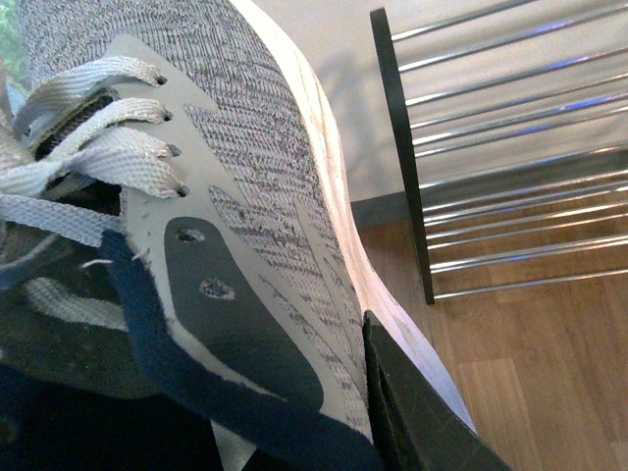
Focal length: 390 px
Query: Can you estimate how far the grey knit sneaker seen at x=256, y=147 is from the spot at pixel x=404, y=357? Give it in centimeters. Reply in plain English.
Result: Around 6 centimeters.
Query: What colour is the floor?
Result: Brown
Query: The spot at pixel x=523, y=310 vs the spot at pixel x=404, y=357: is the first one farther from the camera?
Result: Yes
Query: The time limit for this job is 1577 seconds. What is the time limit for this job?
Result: 1577 seconds
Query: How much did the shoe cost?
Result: The photo doesn't show what the shoe cost, so I can't tell.
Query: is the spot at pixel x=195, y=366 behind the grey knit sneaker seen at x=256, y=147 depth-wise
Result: No
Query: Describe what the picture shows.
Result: A grey lace-up shoe is seen very close to the camera, with a rack of shiny metal bars beside it above a wood-look floor.
